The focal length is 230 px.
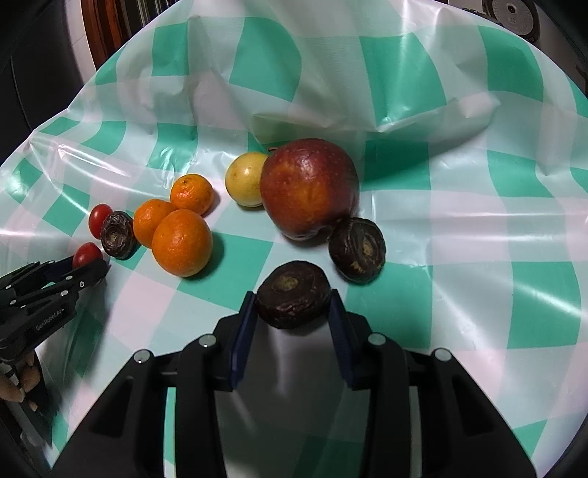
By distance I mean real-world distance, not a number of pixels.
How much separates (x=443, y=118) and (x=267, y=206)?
0.13 meters

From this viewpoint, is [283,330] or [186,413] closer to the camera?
[186,413]

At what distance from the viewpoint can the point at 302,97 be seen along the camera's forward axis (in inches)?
4.59

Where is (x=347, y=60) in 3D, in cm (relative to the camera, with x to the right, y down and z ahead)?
(2.7, -9.2, 8.6)

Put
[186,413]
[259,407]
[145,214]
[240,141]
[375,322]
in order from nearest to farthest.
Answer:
[186,413], [259,407], [375,322], [145,214], [240,141]

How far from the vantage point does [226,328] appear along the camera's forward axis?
0.09m

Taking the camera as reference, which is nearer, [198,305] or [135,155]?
[198,305]

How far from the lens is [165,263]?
0.423 feet

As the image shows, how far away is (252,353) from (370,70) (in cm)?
16.8

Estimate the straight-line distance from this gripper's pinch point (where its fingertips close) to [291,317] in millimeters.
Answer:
26

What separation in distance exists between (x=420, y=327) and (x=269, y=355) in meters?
0.09

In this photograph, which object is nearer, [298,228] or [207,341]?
[207,341]

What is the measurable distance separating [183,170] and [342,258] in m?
0.18

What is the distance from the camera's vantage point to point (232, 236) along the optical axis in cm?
17.0

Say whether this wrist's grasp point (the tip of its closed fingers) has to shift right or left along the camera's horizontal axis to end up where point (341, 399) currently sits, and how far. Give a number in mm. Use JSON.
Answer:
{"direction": "right", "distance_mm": 23}

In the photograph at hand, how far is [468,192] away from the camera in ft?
0.40

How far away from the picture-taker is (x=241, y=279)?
0.14 meters

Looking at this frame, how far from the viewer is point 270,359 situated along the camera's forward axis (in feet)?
0.36

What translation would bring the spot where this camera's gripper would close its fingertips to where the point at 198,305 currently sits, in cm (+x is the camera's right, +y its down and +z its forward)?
(-6.3, 0.6, 0.5)

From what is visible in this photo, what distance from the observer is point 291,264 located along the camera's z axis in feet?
0.40

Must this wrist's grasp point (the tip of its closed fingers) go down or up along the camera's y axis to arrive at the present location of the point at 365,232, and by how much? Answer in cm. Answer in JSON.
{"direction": "up", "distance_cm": 4.2}

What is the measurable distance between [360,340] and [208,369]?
5.6 cm

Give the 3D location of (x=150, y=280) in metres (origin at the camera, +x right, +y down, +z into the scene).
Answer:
(-0.112, 0.031, 0.151)

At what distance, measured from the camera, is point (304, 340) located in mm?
115

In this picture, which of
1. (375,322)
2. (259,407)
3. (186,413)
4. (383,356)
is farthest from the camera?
(375,322)

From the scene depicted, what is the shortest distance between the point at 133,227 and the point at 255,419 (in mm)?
163

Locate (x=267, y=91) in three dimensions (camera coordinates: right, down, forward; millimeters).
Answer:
(-17, -99, 125)
